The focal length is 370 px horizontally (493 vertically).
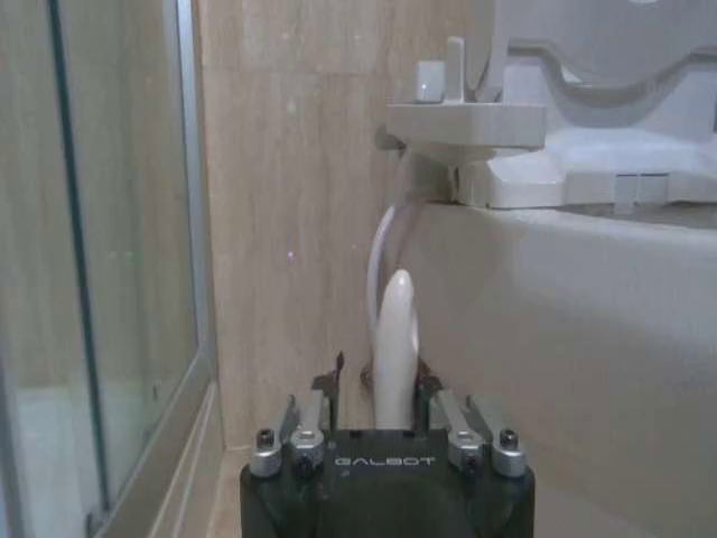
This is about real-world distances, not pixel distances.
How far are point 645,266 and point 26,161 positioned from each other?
50.5 centimetres

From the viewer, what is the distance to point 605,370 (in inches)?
12.43

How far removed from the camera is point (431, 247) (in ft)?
1.711

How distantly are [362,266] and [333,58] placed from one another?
11.83 inches

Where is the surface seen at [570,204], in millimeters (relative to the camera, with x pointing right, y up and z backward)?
(269, 69, -461)

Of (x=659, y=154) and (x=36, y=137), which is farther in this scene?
(x=659, y=154)

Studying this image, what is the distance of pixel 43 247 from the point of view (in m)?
0.318

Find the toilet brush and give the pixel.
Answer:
[396, 348]

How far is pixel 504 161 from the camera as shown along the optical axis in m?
0.460

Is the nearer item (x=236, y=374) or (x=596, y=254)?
(x=596, y=254)

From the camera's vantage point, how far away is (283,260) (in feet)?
2.266

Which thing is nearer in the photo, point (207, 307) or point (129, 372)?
point (129, 372)

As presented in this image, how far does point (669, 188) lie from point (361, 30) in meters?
0.533

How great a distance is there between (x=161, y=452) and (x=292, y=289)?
0.290m

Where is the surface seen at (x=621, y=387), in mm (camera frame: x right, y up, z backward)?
(222, -71, -306)

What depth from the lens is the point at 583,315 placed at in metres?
0.330

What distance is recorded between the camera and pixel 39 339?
31.9 centimetres

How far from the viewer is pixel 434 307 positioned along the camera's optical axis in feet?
1.682
